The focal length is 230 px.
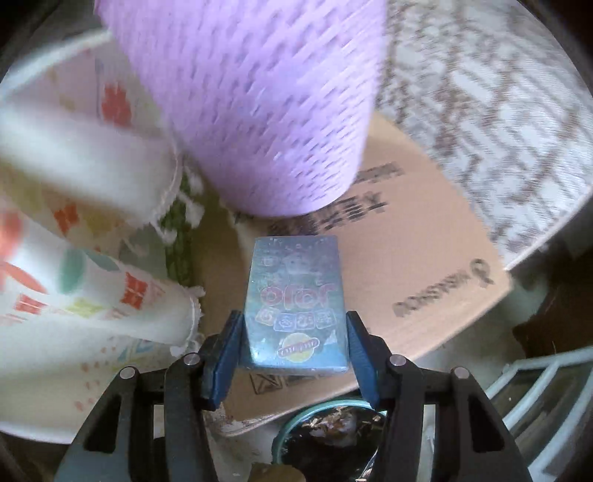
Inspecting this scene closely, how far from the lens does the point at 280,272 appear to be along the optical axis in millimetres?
126

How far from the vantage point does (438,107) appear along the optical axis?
0.706 feet

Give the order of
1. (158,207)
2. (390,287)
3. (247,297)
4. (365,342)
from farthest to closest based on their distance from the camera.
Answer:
(390,287) > (158,207) > (247,297) > (365,342)

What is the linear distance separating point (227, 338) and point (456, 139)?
33.6 centimetres

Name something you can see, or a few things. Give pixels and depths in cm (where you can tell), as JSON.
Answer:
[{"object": "purple basket", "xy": [259, 103]}, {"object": "blue packet", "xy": [297, 307], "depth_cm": 11.3}, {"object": "cardboard box", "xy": [426, 267], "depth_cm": 16.8}]

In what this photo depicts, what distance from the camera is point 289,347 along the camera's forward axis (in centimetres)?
10.0

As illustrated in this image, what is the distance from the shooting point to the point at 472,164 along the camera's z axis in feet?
0.684

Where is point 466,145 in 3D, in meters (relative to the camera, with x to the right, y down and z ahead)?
(0.225, -0.143, 0.204)

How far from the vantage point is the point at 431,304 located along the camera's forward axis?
0.504 feet

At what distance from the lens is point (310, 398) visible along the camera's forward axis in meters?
0.143

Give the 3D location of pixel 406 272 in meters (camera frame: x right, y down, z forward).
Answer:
(0.093, 0.013, 0.169)

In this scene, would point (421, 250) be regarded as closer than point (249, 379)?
No

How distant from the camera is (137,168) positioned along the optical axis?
11.7cm

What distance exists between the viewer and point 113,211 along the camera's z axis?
113 mm

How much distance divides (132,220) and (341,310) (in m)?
0.150

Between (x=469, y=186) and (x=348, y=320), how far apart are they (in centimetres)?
27.5

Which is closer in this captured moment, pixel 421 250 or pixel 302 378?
pixel 302 378

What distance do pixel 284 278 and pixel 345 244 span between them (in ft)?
0.281
